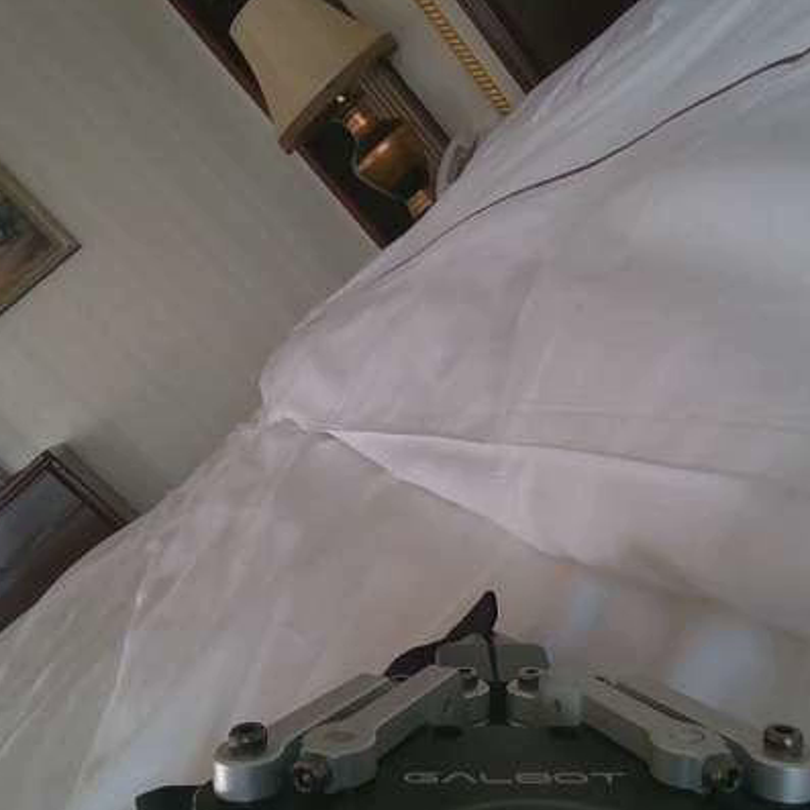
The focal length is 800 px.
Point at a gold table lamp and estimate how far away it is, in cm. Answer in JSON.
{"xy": [309, 49], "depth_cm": 204.7}
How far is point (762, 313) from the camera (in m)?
0.187
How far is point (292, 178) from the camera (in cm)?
342.3
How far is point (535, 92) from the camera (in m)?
1.552
